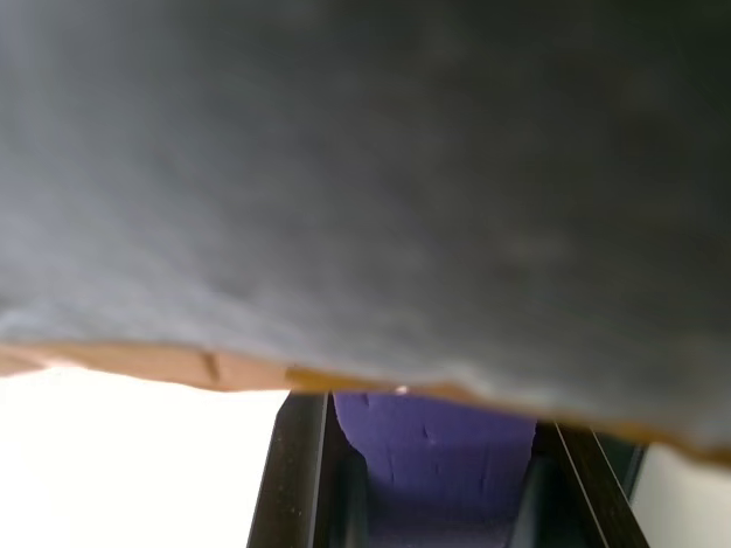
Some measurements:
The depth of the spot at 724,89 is 1.6 inches.
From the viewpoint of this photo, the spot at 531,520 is 2.5 inches away.
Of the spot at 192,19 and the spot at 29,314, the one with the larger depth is the spot at 29,314.
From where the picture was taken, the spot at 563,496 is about 2.4 inches away.
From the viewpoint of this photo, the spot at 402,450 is 2.4 inches away.
